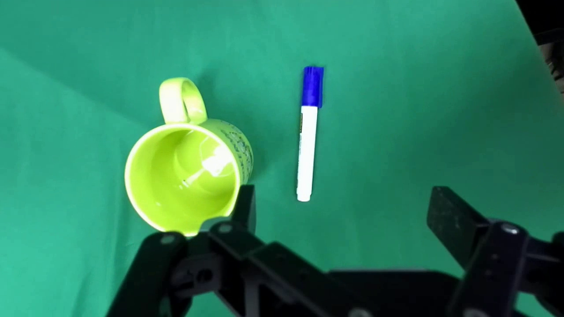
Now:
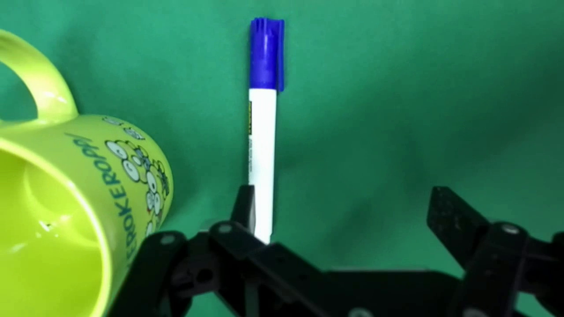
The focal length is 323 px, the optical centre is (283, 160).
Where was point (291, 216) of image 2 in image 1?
[324, 185]
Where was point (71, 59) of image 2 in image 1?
[203, 88]
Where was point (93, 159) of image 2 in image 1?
[229, 140]
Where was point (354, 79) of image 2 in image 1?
[366, 100]
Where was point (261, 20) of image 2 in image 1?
[310, 67]
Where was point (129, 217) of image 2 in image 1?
[243, 169]
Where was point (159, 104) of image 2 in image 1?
[249, 114]
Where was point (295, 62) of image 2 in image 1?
[329, 90]
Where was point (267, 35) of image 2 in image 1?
[313, 75]
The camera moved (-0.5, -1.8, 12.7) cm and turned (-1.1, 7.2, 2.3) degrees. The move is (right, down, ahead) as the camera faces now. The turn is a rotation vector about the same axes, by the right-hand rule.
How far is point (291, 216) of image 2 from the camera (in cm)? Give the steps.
Match in image 1: (324, 185)
Lens distortion: small
Corrected for the turn = (324, 185) rotated by (1.1, -7.2, -2.3) degrees = (284, 178)
Parallax in y = 178 - 216 = -38 px
Pixels from centre = 178 - 160 = 18 px
Depth = (focal length * move down - pixels from centre * move ahead) / parallax = (323 * (-1.8) - 18 * 12.7) / (-38) = (-581.4 - 228.6) / (-38) = -810 / (-38) = 21.3 cm
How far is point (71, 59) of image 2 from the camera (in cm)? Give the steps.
Match in image 1: (203, 88)
Lens distortion: small
Corrected for the turn = (203, 88) rotated by (1.1, -7.2, -2.3) degrees = (155, 83)
Parallax in x = 155 - 71 = 84 px
Pixels from centre = 155 - 283 = -128 px
Depth = (focal length * move right - pixels from centre * move ahead) / parallax = (323 * (-0.5) - (-128) * 12.7) / 84 = (-161.5 - (-1625.6)) / 84 = 1464.1 / 84 = 17.4 cm
